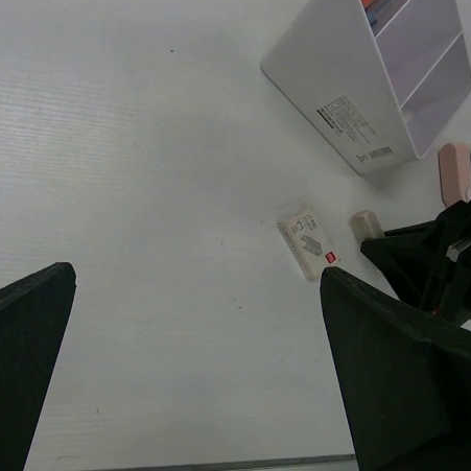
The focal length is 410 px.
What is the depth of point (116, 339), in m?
0.300
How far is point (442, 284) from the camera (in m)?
0.268
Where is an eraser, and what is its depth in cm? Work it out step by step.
Pixel: (366, 224)
Endpoints: (360, 212), (371, 239)
Apparent size = √((371 − 360)² + (239 − 212)²) = 29 px
Physical size ≈ 2.5 cm
Distance = focal length × physical size / apparent size = 410 × 2.5 / 29 = 35.3 cm
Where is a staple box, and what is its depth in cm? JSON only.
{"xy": [308, 243], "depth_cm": 33.6}
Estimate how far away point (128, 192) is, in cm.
31.3
